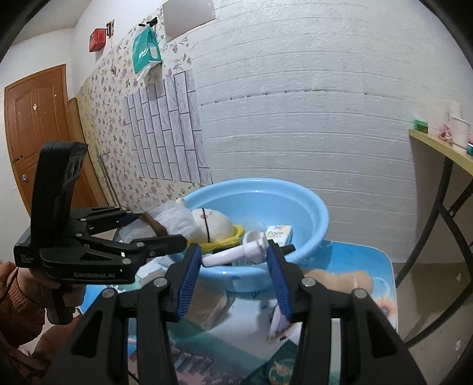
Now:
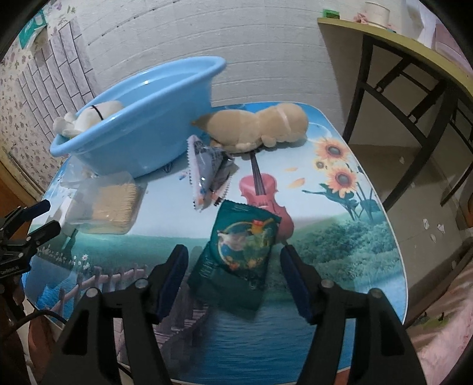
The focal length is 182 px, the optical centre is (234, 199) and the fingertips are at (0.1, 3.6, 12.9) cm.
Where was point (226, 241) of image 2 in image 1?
[277, 368]
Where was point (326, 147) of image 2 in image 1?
[380, 307]
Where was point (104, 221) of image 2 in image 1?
[195, 317]
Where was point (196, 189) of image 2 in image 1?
[273, 329]
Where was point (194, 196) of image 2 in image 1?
[270, 333]
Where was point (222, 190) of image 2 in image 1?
[289, 331]
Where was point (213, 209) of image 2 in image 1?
[278, 342]
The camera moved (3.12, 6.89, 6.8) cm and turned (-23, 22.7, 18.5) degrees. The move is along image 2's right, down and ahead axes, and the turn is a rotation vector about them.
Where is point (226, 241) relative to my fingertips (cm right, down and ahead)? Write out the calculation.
In image 1: (277, 368)
Lens distortion: too large to triangulate
Estimated depth ≈ 13.0 cm
Right of the camera = (x − centre x) × depth ÷ focal length = (226 − 234) × 13.0 ÷ 182 = -0.6 cm
Down from the camera = (y − centre y) × depth ÷ focal length = (241 − 199) × 13.0 ÷ 182 = 3.0 cm
From the fingertips = (right, down, depth) − fingertips = (-0.6, 3.0, 13.0) − (0.1, 3.6, 12.9) = (-0.7, -0.6, 0.1) cm
Between the fingers? yes
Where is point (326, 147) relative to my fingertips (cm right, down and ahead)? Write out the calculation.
In image 1: (380, 307)
Lens distortion: too large to triangulate
Estimated depth ≈ 19.2 cm
Right of the camera ≈ 11.1 cm
Down from the camera ≈ -6.3 cm
From the fingertips = (right, down, depth) − fingertips = (11.1, -6.3, 19.2) − (0.1, 3.6, 12.9) = (11.0, -9.9, 6.3) cm
Between the fingers? no
